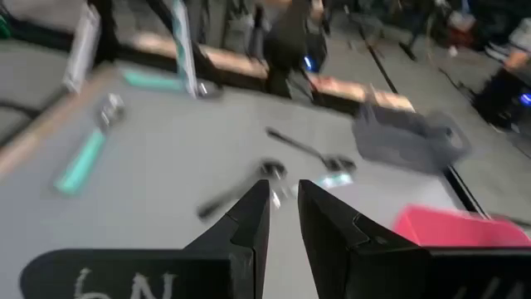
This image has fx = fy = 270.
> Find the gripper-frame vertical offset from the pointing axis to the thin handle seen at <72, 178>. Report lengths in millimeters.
It's 100 millimetres down in the gripper's frame.
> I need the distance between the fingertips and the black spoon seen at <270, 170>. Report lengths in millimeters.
Roughly 323 millimetres.
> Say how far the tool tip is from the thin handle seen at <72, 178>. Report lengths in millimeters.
It measures 337 millimetres.
